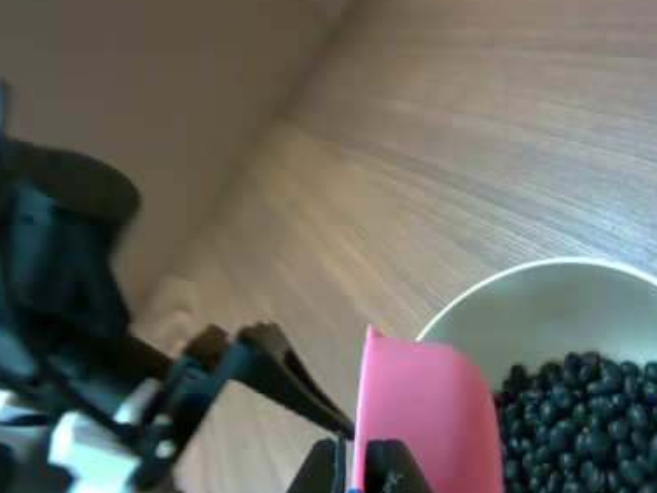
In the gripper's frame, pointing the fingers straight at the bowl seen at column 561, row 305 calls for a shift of 4 in right and 2 in down.
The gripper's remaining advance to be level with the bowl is 6 in.
